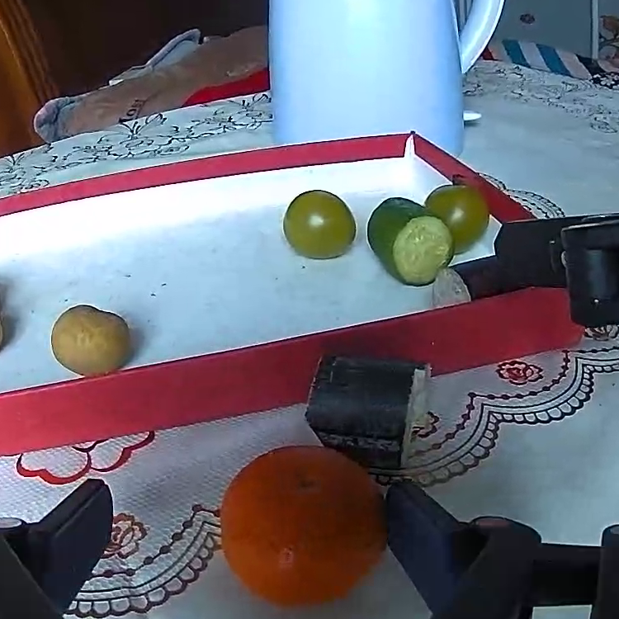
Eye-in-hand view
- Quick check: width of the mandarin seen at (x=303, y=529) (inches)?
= 1.5
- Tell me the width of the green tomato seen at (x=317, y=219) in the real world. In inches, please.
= 1.4
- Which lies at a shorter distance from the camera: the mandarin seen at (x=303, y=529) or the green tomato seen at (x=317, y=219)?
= mandarin
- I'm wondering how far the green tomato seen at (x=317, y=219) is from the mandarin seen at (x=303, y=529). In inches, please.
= 7.4
